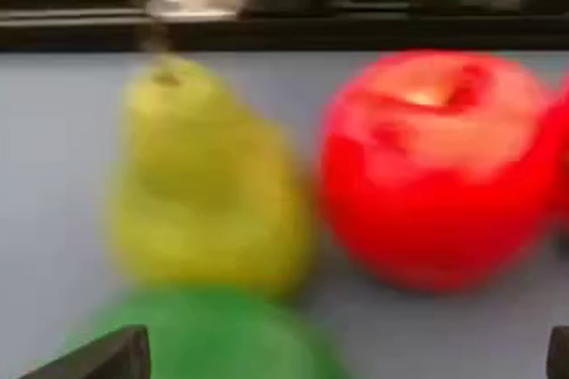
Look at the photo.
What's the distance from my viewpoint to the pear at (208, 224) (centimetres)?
Estimated at 17.3cm.
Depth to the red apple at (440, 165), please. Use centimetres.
Roughly 16.1cm.
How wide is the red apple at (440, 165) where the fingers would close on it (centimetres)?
7.1cm or so.
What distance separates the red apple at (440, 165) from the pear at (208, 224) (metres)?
Straight line: 0.070m.
